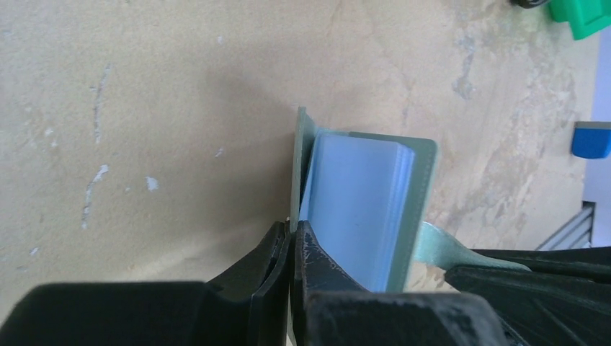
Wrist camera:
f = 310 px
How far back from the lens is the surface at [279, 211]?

Roughly 19.6cm

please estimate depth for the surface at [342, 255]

Roughly 15.3cm

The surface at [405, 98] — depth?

Roughly 24.4cm

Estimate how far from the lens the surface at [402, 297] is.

Roughly 3.2cm

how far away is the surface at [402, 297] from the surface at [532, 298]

Roughly 14.6cm

